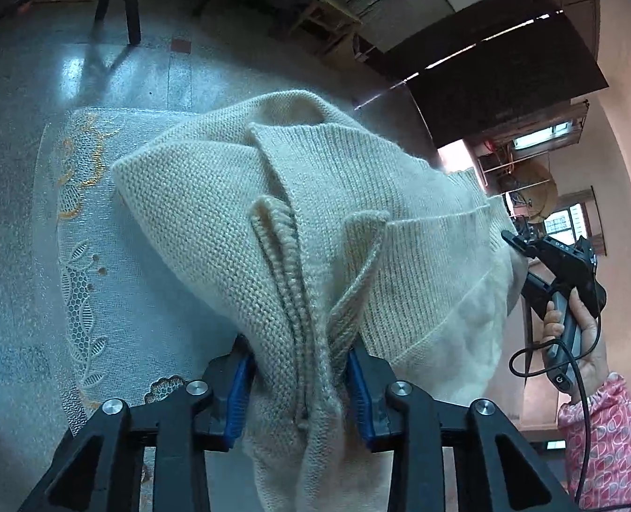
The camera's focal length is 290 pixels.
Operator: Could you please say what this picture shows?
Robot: A gripper with two dark jaws is holding up a piece of knitted fabric indoors, while a person's hand holds another device at the right.
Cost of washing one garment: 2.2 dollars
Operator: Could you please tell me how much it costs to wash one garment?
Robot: Washing one garment costs 2.2 dollars.
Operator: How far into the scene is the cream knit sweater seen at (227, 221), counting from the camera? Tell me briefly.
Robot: Depth: 99 mm.
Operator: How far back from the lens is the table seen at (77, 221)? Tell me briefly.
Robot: Close to 89 mm.
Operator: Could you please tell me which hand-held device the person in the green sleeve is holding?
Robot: The sleeve is pink, and they're holding a black-and-grey gripper-like device with a cable.
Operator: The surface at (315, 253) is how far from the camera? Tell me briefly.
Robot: Depth: 107 mm.
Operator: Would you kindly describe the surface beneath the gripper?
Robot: It is a table-like surface with a pale, translucent cover decorated with floral and leaf patterns.
